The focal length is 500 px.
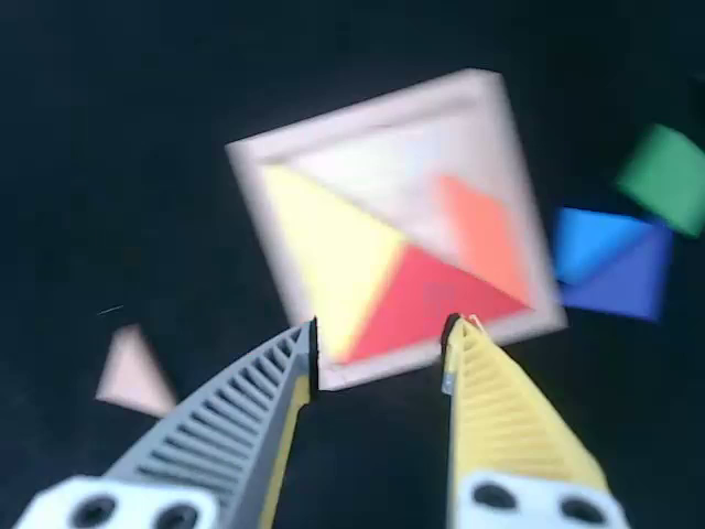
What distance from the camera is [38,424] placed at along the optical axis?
24.2 cm

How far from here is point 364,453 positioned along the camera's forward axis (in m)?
0.251

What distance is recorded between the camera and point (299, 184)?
0.778ft

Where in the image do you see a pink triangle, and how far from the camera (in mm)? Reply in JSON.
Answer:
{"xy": [132, 368], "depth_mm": 241}

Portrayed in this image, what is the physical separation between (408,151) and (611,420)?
0.555ft

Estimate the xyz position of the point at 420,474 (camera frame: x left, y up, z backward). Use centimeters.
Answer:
(-4.0, -10.9, -25.3)

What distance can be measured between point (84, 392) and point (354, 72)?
0.200m

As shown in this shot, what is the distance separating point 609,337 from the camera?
0.250 metres

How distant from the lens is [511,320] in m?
0.244

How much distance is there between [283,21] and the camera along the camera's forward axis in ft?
0.760

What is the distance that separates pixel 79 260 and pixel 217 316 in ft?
0.226

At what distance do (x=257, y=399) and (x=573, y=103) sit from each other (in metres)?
0.218

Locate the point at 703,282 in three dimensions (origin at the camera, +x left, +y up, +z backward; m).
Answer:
(-0.181, -0.012, -0.250)

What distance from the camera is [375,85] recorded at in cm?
23.6

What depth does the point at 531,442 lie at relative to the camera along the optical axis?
85 millimetres
